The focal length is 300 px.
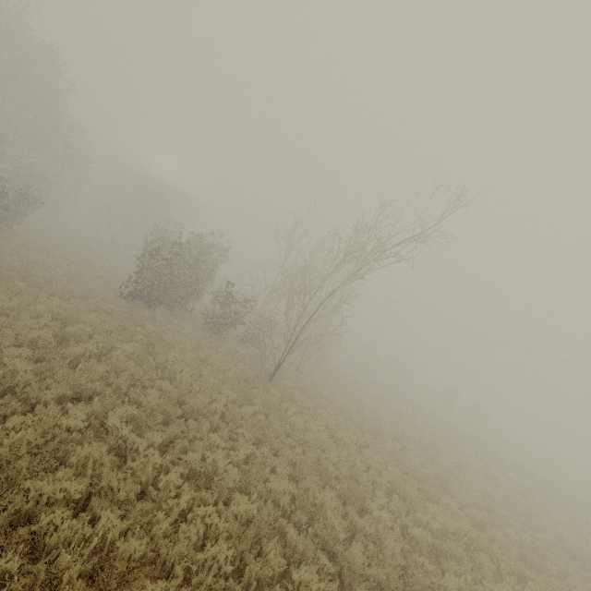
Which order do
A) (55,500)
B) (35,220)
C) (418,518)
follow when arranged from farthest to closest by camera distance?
1. (35,220)
2. (418,518)
3. (55,500)

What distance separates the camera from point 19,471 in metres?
4.59

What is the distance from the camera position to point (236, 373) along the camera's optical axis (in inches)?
579

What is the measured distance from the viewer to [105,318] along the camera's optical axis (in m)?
13.1

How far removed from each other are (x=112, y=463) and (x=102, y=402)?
195cm

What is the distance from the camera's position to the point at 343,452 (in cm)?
1096

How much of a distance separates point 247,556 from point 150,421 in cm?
414

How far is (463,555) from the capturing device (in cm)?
795

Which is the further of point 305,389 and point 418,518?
point 305,389

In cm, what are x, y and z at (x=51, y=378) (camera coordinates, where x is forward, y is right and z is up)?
(760, -628, -213)

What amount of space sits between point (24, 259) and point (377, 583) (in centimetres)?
2258

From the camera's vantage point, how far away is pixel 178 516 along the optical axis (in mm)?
5703

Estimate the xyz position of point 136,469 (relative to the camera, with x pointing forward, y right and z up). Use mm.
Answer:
(6148, -3314, -3622)

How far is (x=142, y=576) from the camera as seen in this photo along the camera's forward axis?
4.43 m

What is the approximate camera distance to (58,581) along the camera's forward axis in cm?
369

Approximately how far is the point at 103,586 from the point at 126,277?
82.5 feet

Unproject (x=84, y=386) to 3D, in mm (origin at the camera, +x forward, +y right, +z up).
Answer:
(8062, -5757, -2482)

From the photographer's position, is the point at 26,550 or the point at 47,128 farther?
the point at 47,128

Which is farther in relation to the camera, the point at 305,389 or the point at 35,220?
the point at 35,220

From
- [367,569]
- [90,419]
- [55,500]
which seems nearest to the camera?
[55,500]
